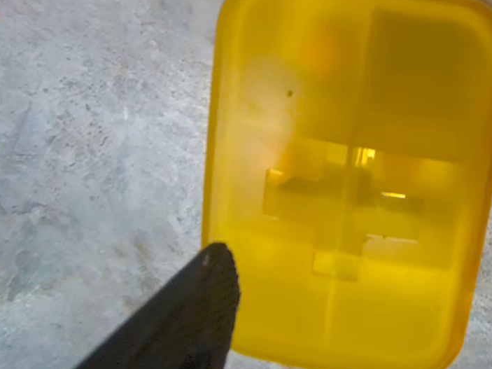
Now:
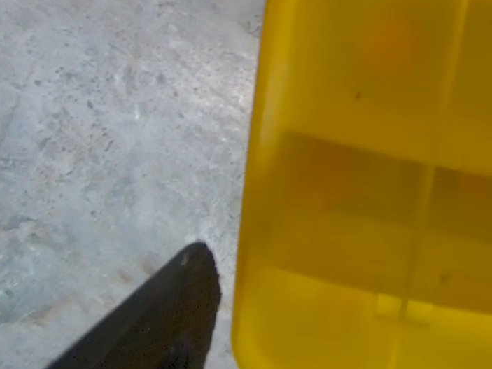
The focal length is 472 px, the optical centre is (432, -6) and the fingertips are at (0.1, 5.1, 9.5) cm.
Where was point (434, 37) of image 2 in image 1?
[351, 45]
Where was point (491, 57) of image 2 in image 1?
[393, 60]
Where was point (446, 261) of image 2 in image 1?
[369, 224]
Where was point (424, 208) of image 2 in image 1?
[349, 182]
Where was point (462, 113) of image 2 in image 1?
[376, 104]
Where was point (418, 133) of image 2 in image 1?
[341, 121]
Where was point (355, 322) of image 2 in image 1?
[296, 277]
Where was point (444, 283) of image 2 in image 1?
[368, 242]
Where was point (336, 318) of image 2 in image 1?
[281, 274]
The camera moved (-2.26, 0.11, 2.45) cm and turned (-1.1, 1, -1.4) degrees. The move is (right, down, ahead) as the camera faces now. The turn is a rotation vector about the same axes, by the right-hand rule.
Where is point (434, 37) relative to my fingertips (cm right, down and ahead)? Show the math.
In image 1: (351, 45)
Lens distortion: small
Without the rotation = (351, 45) rotated by (1.1, -1, 1.4) degrees = (342, 34)
Parallax in x = 342 − 434 = -92 px
Pixels from centre = 342 − 432 = -90 px
Depth = (focal length × move right − pixels from centre × move ahead) / parallax = (472 × (-2.26) − (-90) × 2.45) / (-92) = (-1066.72 − (-220.5)) / (-92) = -846.22 / (-92) = 9.2 cm
Right of the camera = (x − centre x) × depth / focal length = (434 − 432) × 9.2 / 472 = 0.0 cm
Down from the camera = (y − centre y) × depth / focal length = (37 − (-6)) × 9.2 / 472 = 0.8 cm
From the fingertips = (right, down, depth) − fingertips = (0.0, 0.8, 9.2) − (0.1, 5.1, 9.5) = (-0.1, -4.3, -0.3) cm
Between the fingers? no
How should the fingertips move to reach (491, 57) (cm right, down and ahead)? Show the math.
In image 1: (393, 60)
Lens distortion: small
Without the rotation = (393, 60) rotated by (1.1, -1, 1.4) degrees = (383, 50)
Parallax in x = 383 − 491 = -108 px
Pixels from centre = 383 − 432 = -49 px
Depth = (focal length × move right − pixels from centre × move ahead) / parallax = (472 × (-2.26) − (-49) × 2.45) / (-108) = (-1066.72 − (-120.05)) / (-108) = -946.67 / (-108) = 8.8 cm
Right of the camera = (x − centre x) × depth / focal length = (491 − 432) × 8.8 / 472 = 1.1 cm
Down from the camera = (y − centre y) × depth / focal length = (57 − (-6)) × 8.8 / 472 = 1.2 cm
From the fingertips = (right, down, depth) − fingertips = (1.1, 1.2, 8.8) − (0.1, 5.1, 9.5) = (1.0, -3.9, -0.7) cm
Between the fingers? no
